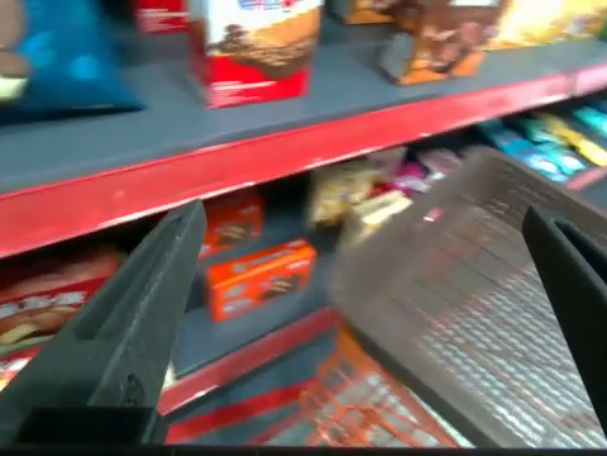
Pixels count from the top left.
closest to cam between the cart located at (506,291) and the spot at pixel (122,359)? The spot at pixel (122,359).
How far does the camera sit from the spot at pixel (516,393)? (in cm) 37.6 cm.
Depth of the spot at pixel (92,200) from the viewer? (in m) 0.314 m.
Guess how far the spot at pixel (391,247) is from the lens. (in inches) 15.9 in.
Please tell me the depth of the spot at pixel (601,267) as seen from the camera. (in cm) 9.0 cm.
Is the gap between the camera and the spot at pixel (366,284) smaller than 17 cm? No.
